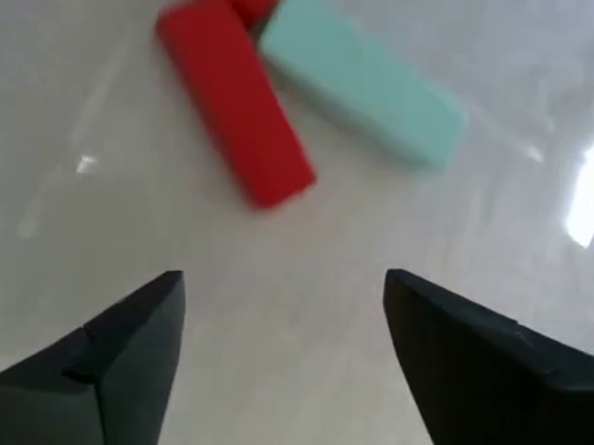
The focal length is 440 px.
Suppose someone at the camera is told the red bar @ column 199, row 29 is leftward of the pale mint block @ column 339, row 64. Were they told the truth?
Yes
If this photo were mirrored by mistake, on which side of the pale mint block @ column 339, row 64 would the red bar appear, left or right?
Right
